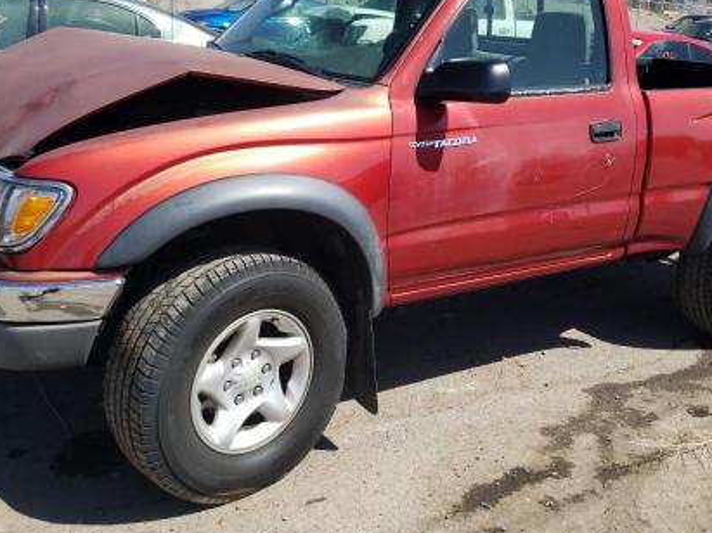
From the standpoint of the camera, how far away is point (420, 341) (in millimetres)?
4683

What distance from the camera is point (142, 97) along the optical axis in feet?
9.82

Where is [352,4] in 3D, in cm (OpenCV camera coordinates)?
(-1, -110, 382)

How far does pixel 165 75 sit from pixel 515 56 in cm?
159

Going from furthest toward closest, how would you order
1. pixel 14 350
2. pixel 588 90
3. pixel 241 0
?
1. pixel 241 0
2. pixel 588 90
3. pixel 14 350

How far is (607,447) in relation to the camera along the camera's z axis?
3.70 m

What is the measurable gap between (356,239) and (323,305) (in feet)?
0.84

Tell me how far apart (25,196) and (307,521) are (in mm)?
1403

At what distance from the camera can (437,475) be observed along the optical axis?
3.45 meters

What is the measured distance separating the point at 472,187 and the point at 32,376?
6.90 ft

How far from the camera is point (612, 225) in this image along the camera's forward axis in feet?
13.4

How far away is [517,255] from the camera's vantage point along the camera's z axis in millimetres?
3820

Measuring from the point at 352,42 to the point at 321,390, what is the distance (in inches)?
54.7

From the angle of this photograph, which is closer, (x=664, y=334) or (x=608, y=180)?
(x=608, y=180)

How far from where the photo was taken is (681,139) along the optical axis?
412 cm

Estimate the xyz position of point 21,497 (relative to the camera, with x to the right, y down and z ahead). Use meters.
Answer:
(-1.15, 0.79, 3.23)

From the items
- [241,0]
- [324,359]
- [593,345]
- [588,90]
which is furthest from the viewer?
[241,0]

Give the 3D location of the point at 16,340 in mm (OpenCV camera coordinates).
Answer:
(-1003, 216, 2750)

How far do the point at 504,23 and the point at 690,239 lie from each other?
147 centimetres

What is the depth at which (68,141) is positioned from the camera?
2.87 m

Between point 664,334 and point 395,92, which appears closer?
point 395,92

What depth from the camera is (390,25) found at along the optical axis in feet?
11.7
